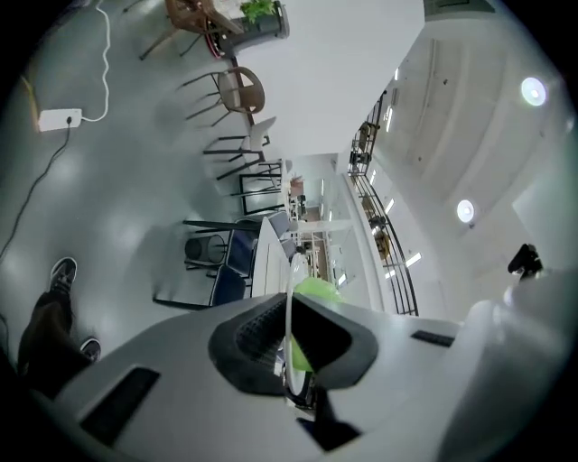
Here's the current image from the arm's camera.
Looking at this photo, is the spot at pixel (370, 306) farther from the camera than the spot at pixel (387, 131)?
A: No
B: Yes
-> A
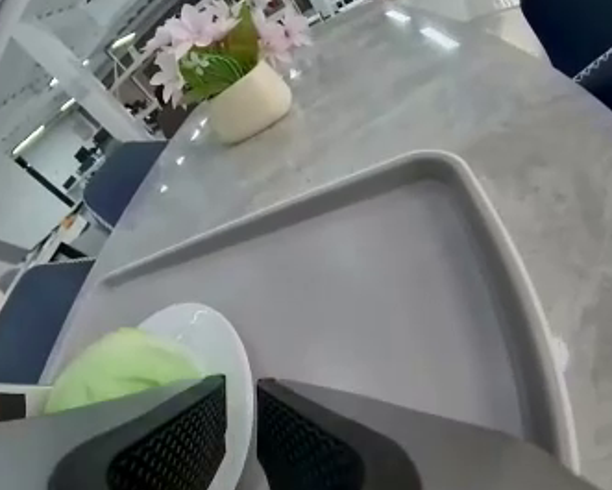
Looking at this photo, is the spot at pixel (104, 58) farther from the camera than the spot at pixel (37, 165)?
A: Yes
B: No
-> B
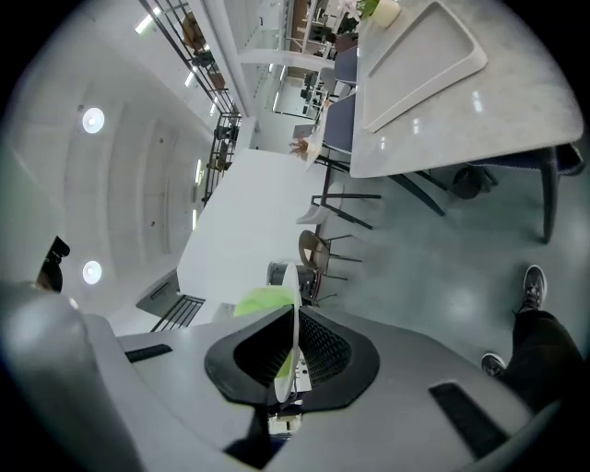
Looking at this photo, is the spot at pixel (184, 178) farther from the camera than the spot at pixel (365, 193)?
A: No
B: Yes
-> B
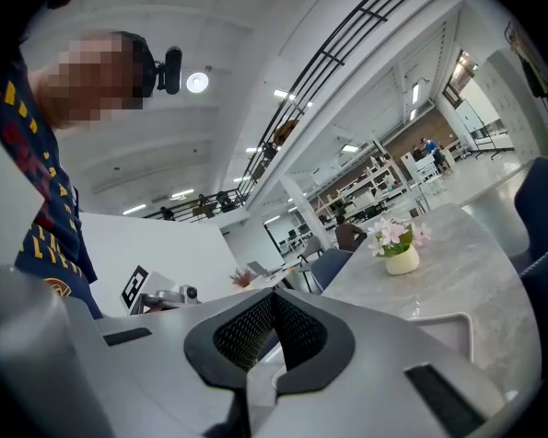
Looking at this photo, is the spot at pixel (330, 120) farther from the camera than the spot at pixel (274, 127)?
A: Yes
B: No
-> B
